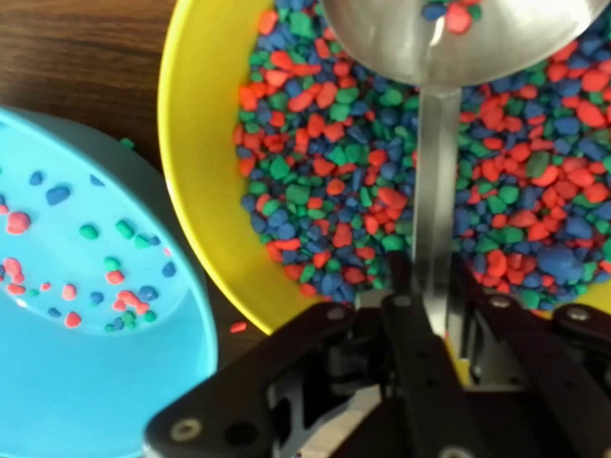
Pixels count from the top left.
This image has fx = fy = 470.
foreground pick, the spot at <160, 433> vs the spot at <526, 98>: the spot at <160, 433>
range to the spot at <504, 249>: 0.177m
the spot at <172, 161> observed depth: 0.139m
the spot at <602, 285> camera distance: 0.162m
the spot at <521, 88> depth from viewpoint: 0.149m
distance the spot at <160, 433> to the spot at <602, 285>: 0.155m
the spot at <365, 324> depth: 0.124m
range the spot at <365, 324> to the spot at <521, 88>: 0.094m
